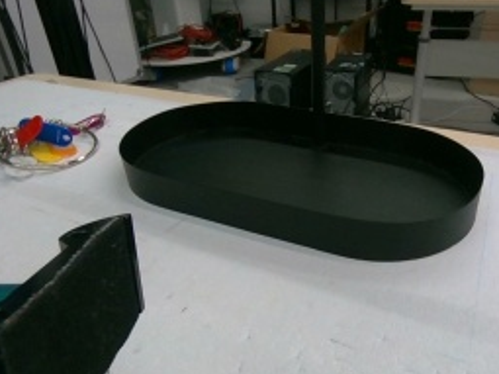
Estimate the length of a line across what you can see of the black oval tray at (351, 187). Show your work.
Real span ≈ 28.6 cm
Edge pixels: (119, 148), (477, 207)
Apparent span = √((477 − 119)² + (207 − 148)²) = 363 px
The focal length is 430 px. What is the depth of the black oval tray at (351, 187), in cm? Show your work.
Distance = focal length × real span / apparent span = 430 × 28.6 / 363 = 33.9 cm
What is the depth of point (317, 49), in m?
0.351
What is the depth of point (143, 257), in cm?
27.7
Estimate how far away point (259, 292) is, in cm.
24.9
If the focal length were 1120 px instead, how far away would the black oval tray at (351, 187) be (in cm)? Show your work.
Distance = focal length × real span / apparent span = 1120 × 28.6 / 363 = 88.2 cm
